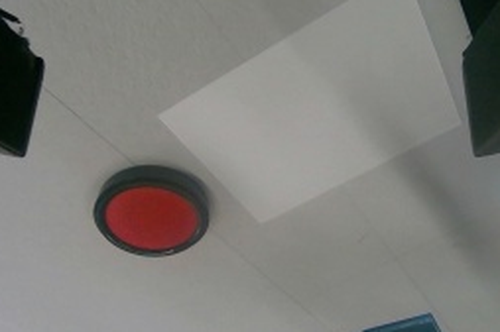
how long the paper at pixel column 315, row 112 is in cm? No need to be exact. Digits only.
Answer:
15
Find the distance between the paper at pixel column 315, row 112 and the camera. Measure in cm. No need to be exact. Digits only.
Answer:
25
